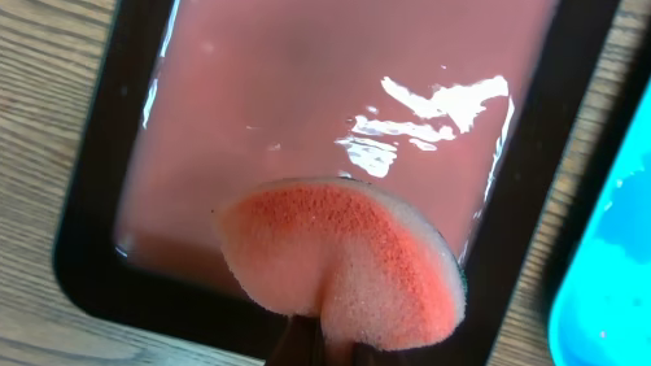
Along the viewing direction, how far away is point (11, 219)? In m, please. It's roughly 0.207 m from the lens.
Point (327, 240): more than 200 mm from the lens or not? no
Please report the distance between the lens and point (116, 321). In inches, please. Estimated at 6.6 in.
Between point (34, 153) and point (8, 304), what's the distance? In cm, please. About 7.7 cm.
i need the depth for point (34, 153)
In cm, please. I'd estimate 20.3 cm.
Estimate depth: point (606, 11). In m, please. Approximately 0.166 m.
